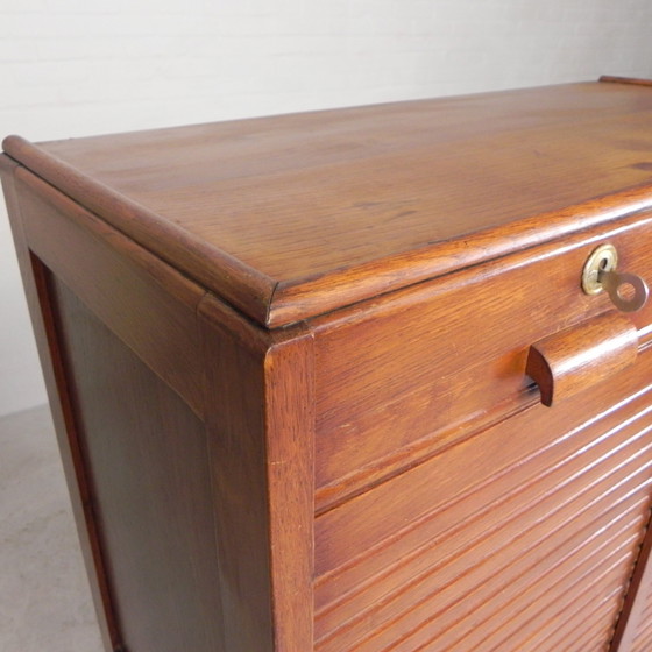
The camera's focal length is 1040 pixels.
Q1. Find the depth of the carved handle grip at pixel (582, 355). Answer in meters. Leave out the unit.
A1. 0.711

